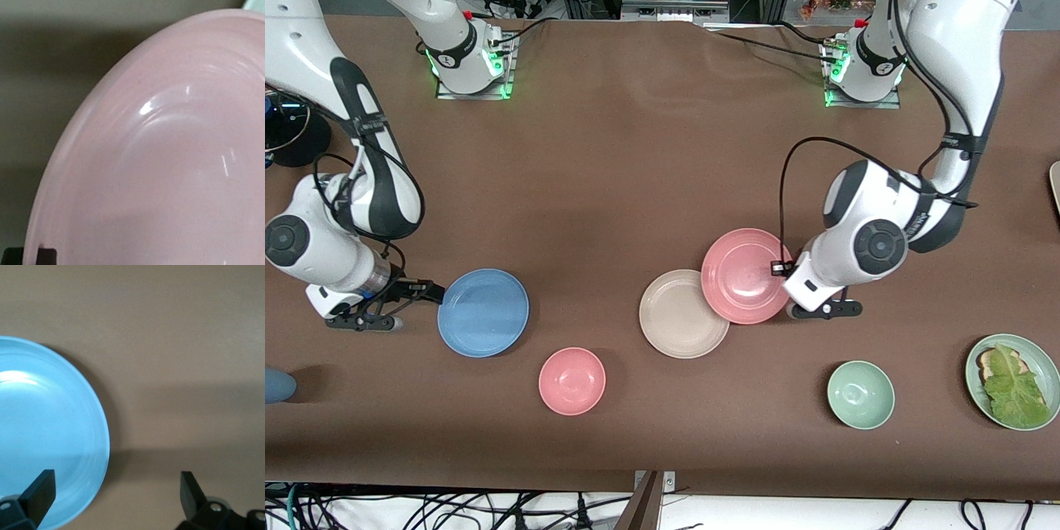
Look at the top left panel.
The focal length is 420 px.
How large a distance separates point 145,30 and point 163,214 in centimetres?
11.7

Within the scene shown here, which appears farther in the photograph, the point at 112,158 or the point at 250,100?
the point at 250,100

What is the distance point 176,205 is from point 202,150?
2.6 centimetres

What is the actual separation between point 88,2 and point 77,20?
12 mm

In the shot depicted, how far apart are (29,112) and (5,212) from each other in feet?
0.239

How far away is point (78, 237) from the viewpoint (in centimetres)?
16.3

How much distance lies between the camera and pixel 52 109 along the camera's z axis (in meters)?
0.259

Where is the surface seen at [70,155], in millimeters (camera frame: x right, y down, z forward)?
(-22, 8, 147)

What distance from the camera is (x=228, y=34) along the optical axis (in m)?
0.171

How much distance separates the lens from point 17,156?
264 millimetres

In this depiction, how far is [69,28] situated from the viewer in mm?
244

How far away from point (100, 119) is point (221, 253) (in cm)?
10.5

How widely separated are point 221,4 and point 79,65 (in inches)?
3.63

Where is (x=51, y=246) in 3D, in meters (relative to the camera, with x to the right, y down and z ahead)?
(-0.030, 0.042, 0.152)

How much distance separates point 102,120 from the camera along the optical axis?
0.505ft

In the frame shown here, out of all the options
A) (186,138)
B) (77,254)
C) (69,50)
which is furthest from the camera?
(69,50)

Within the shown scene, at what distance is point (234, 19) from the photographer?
0.167 metres

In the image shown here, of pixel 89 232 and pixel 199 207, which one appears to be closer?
pixel 89 232

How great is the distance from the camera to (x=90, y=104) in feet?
0.479

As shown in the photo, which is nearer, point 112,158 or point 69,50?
point 112,158

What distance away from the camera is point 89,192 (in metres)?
0.161

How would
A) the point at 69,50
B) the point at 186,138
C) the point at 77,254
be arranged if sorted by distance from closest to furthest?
the point at 77,254, the point at 186,138, the point at 69,50

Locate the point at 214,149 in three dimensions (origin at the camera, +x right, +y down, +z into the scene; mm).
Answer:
(36, 8, 197)
